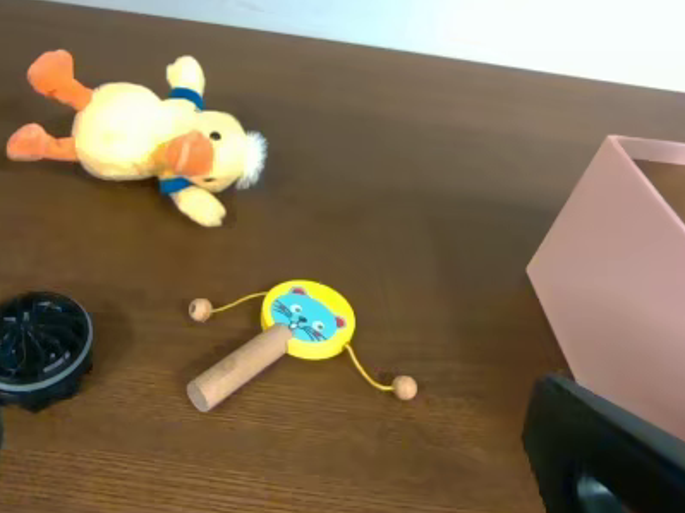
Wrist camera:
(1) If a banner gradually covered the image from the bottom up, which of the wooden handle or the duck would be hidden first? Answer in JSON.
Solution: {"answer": "the wooden handle"}
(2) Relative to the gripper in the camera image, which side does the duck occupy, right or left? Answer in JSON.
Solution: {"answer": "left"}
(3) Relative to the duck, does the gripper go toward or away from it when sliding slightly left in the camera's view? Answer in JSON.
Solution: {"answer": "toward"}
